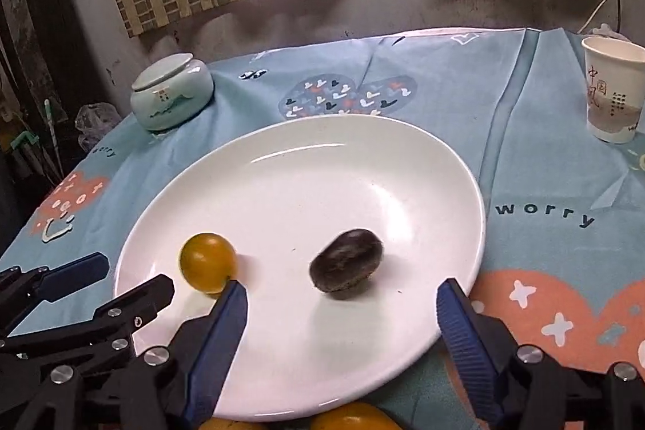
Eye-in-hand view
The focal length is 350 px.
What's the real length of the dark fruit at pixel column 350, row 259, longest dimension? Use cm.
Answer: Looks like 4.3 cm.
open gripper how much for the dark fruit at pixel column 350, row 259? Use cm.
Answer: I'd estimate 2.7 cm.
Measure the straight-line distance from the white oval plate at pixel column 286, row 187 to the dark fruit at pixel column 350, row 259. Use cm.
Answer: It comes to 13.0 cm.
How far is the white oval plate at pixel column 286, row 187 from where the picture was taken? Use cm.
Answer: Its depth is about 29.3 cm.
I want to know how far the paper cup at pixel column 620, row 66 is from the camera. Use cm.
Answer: It's 20.2 cm away.
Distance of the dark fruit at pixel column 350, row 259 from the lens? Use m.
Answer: 0.180 m, roughly.
